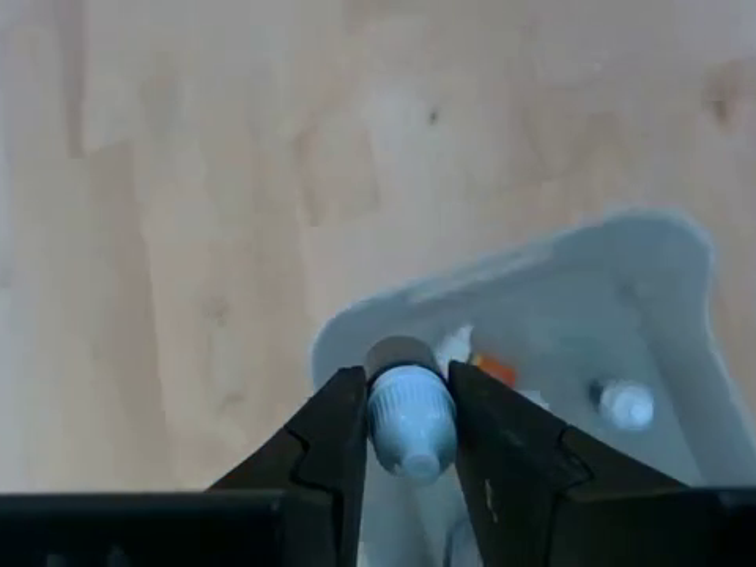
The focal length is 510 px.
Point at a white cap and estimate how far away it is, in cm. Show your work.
Position in the image: (411, 411)
Edge pixels: (412, 366), (412, 479)
Apparent size = 479 - 366 = 113 px
Real size ≈ 2.0 cm
Depth = focal length × real size / apparent size = 510 × 2.0 / 113 = 9.0 cm
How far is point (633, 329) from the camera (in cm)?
22.5
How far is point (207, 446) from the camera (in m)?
0.274
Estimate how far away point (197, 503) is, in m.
0.036
